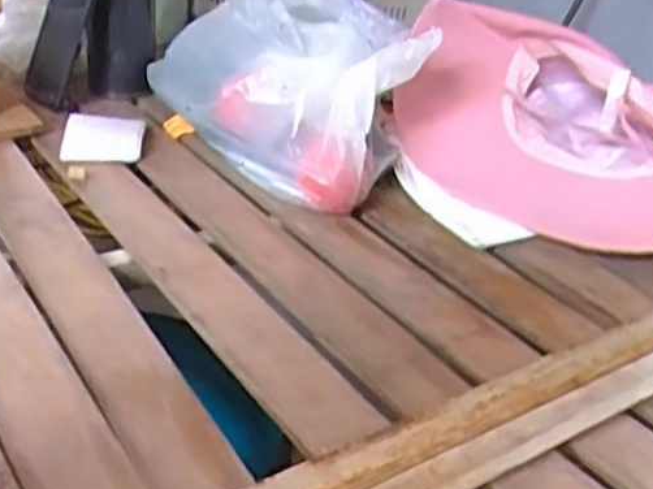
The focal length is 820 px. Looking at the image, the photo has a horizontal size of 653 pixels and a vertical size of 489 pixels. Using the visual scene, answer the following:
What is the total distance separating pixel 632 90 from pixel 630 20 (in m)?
0.294

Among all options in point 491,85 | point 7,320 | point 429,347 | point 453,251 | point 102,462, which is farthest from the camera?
point 491,85

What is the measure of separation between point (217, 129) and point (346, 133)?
0.159m

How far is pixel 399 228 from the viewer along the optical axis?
0.784 metres

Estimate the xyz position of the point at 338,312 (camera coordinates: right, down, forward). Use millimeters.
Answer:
(10, 54, 650)

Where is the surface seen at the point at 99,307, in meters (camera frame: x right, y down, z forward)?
(-0.167, 0.047, 0.603)

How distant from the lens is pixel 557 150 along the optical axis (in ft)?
3.102

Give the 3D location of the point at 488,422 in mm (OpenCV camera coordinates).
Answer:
(107, 117, 549)

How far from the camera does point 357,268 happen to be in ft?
2.382

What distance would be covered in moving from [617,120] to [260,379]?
0.553 meters

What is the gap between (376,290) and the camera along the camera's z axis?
703mm

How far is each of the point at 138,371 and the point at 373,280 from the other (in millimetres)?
240

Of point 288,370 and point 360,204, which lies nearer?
point 288,370

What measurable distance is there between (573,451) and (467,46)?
0.559 meters

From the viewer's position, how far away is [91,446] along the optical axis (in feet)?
1.585

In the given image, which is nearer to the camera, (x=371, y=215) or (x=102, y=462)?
(x=102, y=462)

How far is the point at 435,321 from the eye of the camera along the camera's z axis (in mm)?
660

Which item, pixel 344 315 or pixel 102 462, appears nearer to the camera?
pixel 102 462

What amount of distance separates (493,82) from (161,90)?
1.292 feet

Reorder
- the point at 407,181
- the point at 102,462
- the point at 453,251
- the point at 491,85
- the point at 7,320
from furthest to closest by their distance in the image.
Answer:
the point at 491,85, the point at 407,181, the point at 453,251, the point at 7,320, the point at 102,462

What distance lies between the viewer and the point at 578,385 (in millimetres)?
598

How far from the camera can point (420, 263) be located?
0.748 metres

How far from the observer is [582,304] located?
0.706 meters
